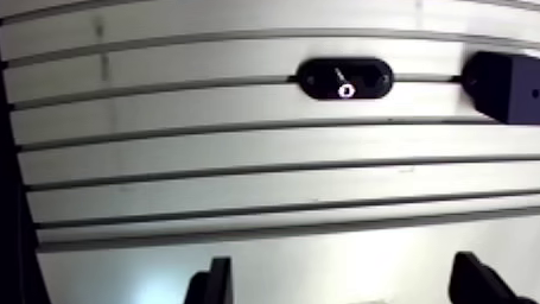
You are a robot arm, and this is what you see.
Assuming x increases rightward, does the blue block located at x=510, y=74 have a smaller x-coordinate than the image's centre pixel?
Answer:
No.
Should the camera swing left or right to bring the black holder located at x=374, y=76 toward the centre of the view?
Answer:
Right.
